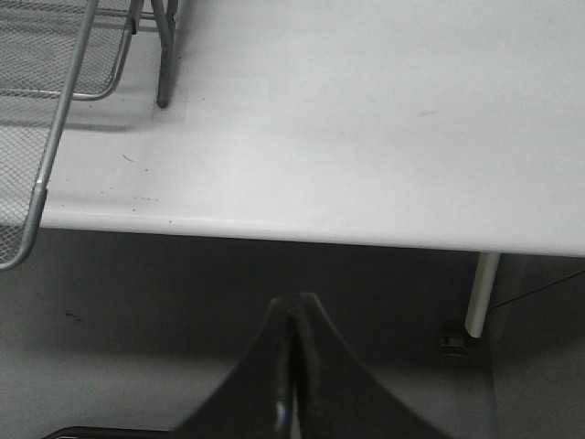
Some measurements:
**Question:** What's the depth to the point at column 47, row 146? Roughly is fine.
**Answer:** 255 millimeters.

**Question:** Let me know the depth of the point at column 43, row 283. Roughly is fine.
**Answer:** 1038 millimeters.

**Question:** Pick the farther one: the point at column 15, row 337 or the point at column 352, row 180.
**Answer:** The point at column 15, row 337.

